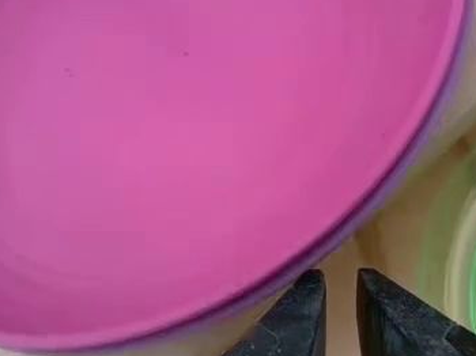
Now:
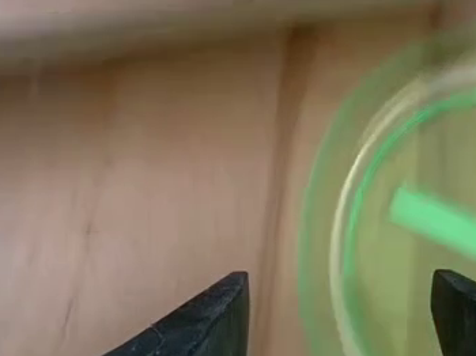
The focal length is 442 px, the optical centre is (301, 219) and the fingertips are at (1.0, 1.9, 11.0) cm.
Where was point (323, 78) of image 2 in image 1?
[392, 238]
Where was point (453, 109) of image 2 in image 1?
out of view
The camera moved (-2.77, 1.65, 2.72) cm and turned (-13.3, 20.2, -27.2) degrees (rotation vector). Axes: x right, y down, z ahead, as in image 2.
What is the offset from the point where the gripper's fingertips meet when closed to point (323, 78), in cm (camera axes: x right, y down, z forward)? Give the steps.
In image 1: (392, 238)
Lens distortion: small
Without the rotation = (392, 238) rotated by (13.3, -20.2, 27.2) degrees = (245, 140)
Shift in x = 245 − 323 = -78 px
Pixels from centre = 245 − 301 = -56 px
Depth = (focal length × move right − pixels from centre × move ahead) / shift = (442 × (-2.77) − (-56) × 2.72) / (-78) = (-1224.34 − (-152.32)) / (-78) = -1072.02 / (-78) = 13.7 cm
Right of the camera = (x − centre x) × depth / focal length = (323 − 301) × 13.7 / 442 = 0.7 cm
Down from the camera = (y − centre y) × depth / focal length = (78 − 219) × 13.7 / 442 = -4.4 cm
Offset = (right, down, depth) − fingertips = (0.7, -4.4, 13.7) − (1.0, 1.9, 11.0) = (-0.3, -6.3, 2.7) cm
Between the fingers? no
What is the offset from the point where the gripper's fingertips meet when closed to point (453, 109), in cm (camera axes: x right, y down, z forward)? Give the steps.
In image 1: out of view, so can't triangulate
Depth ≈ 15.1 cm
Right of the camera = (x − centre x) × depth / focal length = (453 − 301) × 15.1 / 442 = 5.2 cm
Down from the camera = (y − centre y) × depth / focal length = (109 − 219) × 15.1 / 442 = -3.8 cm
Offset = (right, down, depth) − fingertips = (5.2, -3.8, 15.1) − (1.0, 1.9, 11.0) = (4.2, -5.7, 4.1) cm
Between the fingers? no
